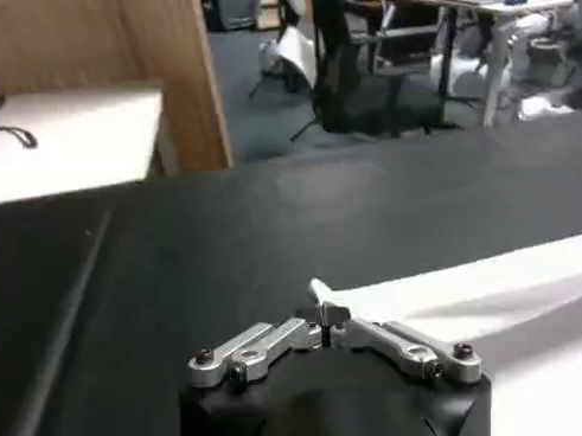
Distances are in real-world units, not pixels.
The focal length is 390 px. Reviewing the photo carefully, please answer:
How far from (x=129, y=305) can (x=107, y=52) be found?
111.1cm

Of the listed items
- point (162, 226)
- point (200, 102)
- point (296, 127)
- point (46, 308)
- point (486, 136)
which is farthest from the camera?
point (296, 127)

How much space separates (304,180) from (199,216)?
150 mm

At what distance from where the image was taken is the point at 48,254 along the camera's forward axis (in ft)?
1.54

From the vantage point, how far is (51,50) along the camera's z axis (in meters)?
1.17

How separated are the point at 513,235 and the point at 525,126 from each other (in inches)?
11.52

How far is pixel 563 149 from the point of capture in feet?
1.78

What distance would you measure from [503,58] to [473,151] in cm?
147.7

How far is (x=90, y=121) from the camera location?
2.829 ft

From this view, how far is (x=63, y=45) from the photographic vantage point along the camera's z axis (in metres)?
1.18

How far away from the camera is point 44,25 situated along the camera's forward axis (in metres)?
1.14

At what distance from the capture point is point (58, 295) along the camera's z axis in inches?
16.22

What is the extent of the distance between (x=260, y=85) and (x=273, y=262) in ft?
11.57

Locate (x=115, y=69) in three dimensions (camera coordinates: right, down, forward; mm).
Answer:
(-557, -473, 1258)

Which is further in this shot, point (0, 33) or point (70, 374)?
point (0, 33)

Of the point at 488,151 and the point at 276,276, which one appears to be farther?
the point at 488,151

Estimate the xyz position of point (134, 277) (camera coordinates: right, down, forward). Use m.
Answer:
(-0.167, 0.064, 0.422)

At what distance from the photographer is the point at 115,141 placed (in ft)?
2.49

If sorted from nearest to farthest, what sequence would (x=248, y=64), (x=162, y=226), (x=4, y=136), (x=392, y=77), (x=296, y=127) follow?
(x=162, y=226)
(x=4, y=136)
(x=392, y=77)
(x=296, y=127)
(x=248, y=64)

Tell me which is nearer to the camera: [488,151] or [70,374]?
[70,374]

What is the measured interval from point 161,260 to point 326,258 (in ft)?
0.60

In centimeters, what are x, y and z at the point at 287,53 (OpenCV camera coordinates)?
(-2.7, -140.8, 335.7)

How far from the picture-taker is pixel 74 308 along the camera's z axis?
0.39 metres
